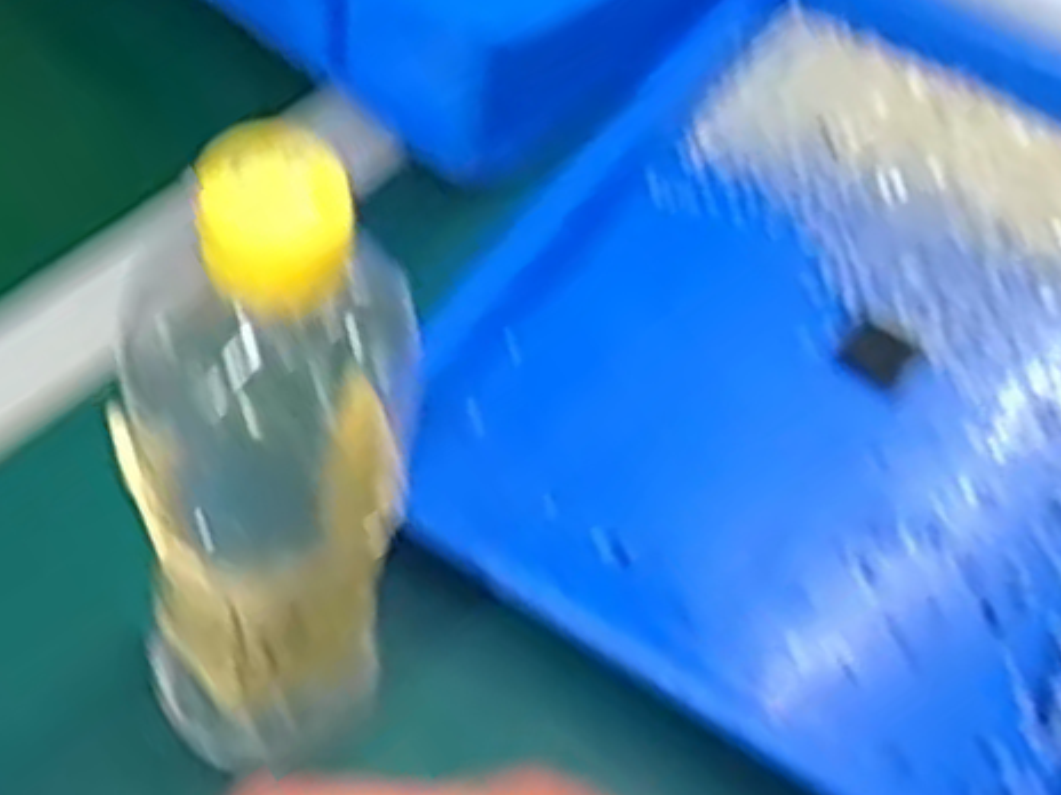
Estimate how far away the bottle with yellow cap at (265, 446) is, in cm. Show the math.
Opposite edges: (295, 119), (227, 773)
Physical size ≈ 16.0 cm
Size in pixels = √((295 − 227)² + (773 − 119)²) = 658 px
Focal length ≈ 1580 px
Distance = focal length × physical size ÷ size in pixels = 1580 × 16.0 ÷ 658 = 38.4 cm
